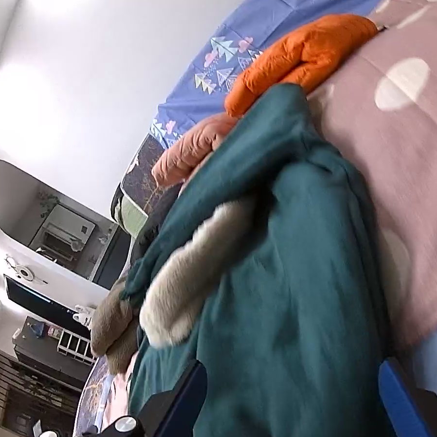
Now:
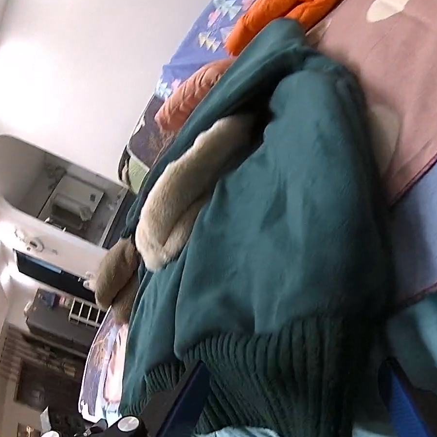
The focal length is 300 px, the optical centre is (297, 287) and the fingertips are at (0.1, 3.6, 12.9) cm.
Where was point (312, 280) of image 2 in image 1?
[330, 434]
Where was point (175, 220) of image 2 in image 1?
[181, 308]
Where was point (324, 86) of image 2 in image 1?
[335, 202]
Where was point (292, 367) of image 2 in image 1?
out of view
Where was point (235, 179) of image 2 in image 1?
[241, 276]
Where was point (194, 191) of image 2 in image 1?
[199, 283]
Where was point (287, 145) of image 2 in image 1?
[296, 263]
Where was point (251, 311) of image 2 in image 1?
[269, 432]
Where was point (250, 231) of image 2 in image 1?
[261, 343]
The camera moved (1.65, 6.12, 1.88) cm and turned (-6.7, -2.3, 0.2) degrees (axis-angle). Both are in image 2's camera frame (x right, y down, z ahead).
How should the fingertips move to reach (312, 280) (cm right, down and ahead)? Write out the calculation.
In image 1: (330, 434)
Lens distortion: too large to triangulate
Depth by eye ≈ 14.2 cm
Right of the camera = (x − centre x) × depth ÷ focal length = (312 − 297) × 14.2 ÷ 300 = 0.7 cm
Down from the camera = (y − centre y) × depth ÷ focal length = (280 − 287) × 14.2 ÷ 300 = -0.3 cm
Offset = (right, down, depth) − fingertips = (0.7, -0.3, 14.2) − (0.1, 3.6, 12.9) = (0.6, -3.9, 1.3) cm
Between the fingers? no
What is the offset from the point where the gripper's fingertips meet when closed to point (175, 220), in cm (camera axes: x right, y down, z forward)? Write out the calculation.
In image 1: (181, 308)
Lens distortion: too large to triangulate
Depth by eye ≈ 29.9 cm
Right of the camera ≈ -13.2 cm
Down from the camera ≈ -7.3 cm
Offset = (right, down, depth) − fingertips = (-13.2, -7.3, 29.9) − (0.1, 3.6, 12.9) = (-13.3, -10.9, 17.0) cm
Between the fingers? no
